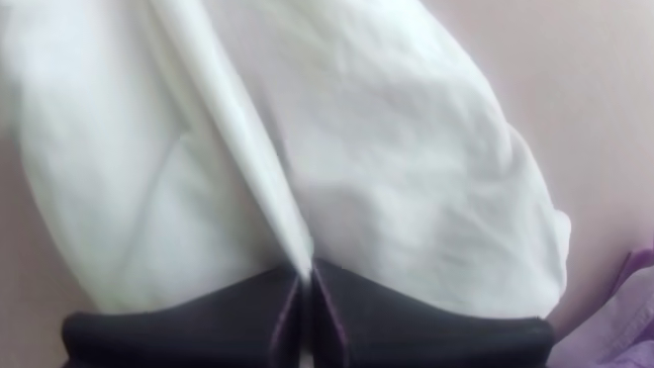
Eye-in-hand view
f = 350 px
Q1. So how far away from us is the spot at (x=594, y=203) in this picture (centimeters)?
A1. I'd say 13.7 centimeters.

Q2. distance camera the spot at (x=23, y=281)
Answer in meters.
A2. Around 0.149 meters.

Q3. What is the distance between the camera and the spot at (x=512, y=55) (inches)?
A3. Looks like 5.2 inches.

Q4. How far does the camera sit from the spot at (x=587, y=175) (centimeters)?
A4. Approximately 13.5 centimeters.

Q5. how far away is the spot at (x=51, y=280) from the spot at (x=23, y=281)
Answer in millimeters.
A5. 31 millimeters

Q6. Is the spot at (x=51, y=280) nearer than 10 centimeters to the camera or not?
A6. Nope

